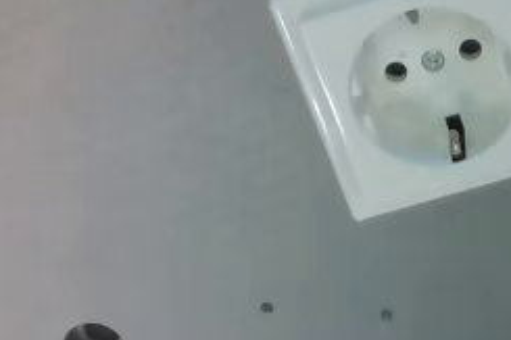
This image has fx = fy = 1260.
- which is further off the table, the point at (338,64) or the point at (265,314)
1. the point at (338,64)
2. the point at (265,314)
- 1.
